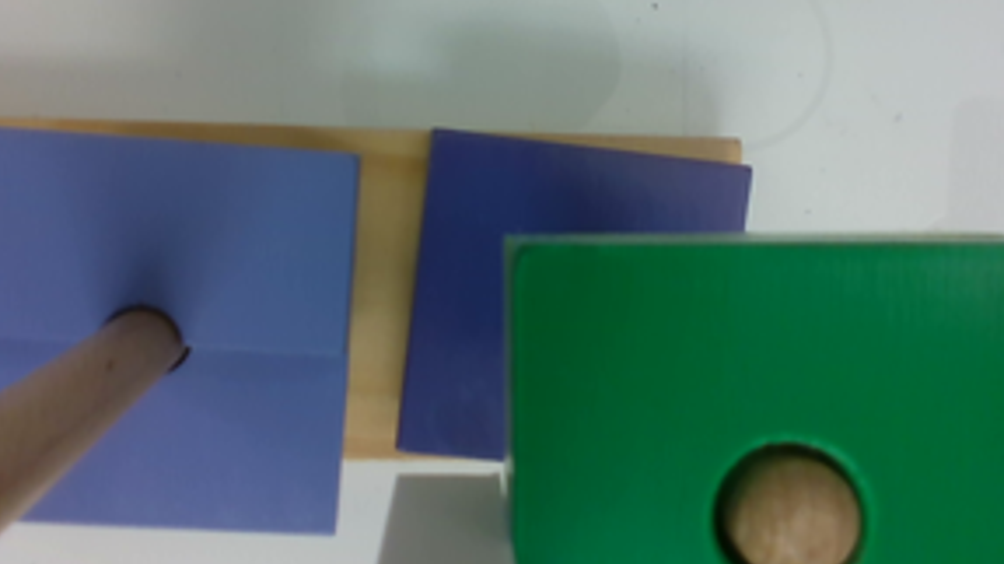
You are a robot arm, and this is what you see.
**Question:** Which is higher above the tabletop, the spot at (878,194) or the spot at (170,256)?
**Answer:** The spot at (170,256).

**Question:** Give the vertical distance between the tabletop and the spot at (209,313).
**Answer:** 9.1 cm.

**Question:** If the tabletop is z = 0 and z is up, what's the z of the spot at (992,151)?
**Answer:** 0.0 cm.

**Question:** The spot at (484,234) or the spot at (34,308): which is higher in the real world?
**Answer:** The spot at (34,308).

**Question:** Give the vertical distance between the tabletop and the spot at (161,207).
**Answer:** 9.1 cm.

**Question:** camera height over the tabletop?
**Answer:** 29.8 cm.

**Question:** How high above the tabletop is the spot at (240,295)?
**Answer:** 9.1 cm.

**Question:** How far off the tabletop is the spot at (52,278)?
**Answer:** 9.2 cm.

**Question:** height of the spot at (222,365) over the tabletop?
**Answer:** 8.6 cm.

